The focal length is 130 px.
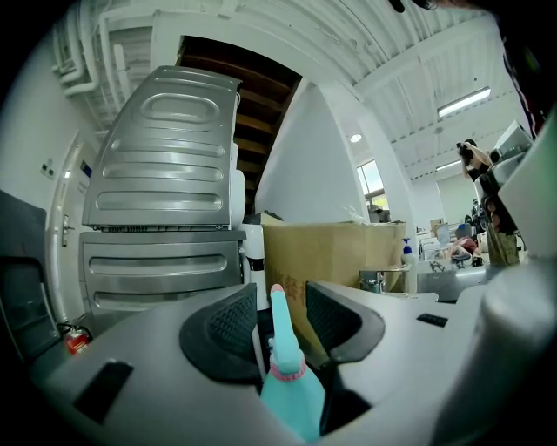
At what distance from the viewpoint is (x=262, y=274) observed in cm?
104.2

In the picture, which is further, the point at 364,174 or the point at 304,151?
the point at 364,174

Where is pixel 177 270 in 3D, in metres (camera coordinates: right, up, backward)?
(-0.272, -0.132, -0.286)

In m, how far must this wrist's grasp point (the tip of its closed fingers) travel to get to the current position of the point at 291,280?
0.39

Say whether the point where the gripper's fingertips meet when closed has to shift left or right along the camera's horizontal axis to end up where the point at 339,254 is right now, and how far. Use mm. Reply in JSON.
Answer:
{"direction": "right", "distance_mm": 150}

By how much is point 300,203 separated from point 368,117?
5.185ft

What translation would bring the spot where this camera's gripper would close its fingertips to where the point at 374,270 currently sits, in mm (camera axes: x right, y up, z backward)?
(176, -42, -102)

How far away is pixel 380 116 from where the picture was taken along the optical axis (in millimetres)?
1481

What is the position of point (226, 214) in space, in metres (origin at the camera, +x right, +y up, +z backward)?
(-0.163, 0.020, -0.391)

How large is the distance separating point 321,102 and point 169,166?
143.5 centimetres

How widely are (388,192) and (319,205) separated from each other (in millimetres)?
941

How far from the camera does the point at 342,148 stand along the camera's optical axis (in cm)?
88.5

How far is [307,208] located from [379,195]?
17.119ft

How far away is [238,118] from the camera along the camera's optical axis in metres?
1.20

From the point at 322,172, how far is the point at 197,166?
97.6 centimetres

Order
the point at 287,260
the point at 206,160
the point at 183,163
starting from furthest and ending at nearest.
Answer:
the point at 287,260, the point at 206,160, the point at 183,163

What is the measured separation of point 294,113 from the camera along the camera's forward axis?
134.8 cm

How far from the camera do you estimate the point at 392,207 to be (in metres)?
1.21

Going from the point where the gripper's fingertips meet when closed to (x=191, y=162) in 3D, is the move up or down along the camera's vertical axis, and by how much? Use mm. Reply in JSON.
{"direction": "up", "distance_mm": 240}

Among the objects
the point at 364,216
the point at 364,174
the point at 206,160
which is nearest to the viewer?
the point at 206,160

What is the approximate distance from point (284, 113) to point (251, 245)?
150.4cm

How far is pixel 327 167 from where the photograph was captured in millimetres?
1017

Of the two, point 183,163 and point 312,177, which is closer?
point 183,163

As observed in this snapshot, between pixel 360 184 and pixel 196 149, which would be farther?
pixel 360 184

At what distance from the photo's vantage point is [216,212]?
375mm

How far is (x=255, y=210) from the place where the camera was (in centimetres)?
234.1

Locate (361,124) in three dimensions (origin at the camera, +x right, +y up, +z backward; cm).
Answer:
(114.3, 134.8, -139.6)
